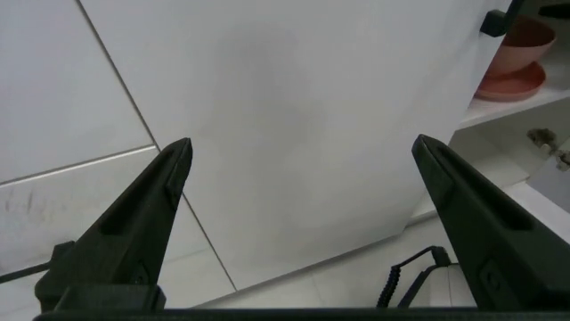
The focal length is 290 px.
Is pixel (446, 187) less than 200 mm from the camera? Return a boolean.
true

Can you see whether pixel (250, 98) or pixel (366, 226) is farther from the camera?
pixel (366, 226)

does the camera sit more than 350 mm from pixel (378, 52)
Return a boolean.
false

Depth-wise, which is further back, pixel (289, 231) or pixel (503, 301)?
pixel (289, 231)

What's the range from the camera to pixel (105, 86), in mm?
213

